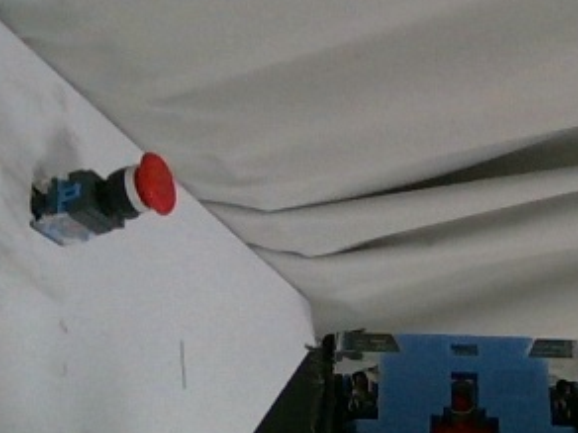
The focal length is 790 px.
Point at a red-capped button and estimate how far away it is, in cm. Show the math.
Location: (157, 186)
Endpoints: (155, 155), (155, 210)
Span in pixels = 210 - 155 = 55 px
Physical span: about 3.3 cm
Distance = focal length * physical span / span in pixels = 790 * 3.3 / 55 = 47.4 cm
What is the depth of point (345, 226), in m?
0.74
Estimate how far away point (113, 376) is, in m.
0.49
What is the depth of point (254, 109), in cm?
56.9
